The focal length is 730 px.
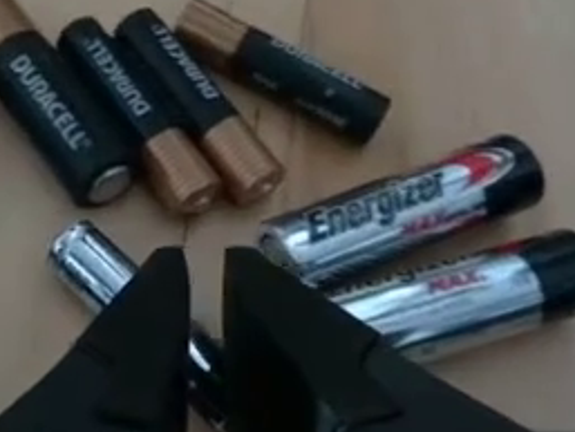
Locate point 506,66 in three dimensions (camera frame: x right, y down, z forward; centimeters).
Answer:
(4.4, -3.1, 16.0)

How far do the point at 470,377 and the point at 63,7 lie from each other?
10.2cm

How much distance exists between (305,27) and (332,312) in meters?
0.085

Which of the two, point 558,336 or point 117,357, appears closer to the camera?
point 117,357

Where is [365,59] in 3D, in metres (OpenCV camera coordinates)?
(0.015, -0.032, 0.153)

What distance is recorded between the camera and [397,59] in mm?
155

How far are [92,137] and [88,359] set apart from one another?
5.6cm

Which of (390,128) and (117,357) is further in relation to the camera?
(390,128)

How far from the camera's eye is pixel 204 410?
10.9 cm

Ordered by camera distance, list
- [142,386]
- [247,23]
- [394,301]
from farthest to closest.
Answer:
[247,23]
[394,301]
[142,386]

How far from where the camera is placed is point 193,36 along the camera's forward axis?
13.8cm

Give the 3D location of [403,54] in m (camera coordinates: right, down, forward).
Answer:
(0.023, -0.033, 0.156)

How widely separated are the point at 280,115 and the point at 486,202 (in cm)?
3.9

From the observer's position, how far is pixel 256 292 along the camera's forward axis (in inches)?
3.53

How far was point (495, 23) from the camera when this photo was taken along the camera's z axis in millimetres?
166

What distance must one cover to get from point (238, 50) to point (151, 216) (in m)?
0.037

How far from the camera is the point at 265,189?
0.127m

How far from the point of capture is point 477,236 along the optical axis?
0.137 metres

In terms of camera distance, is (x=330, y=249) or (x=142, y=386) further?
(x=330, y=249)

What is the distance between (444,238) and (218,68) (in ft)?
0.169

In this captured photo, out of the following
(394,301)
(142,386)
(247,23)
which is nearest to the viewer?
(142,386)

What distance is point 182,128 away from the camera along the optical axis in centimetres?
12.7

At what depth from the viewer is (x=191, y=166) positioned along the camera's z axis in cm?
12.3
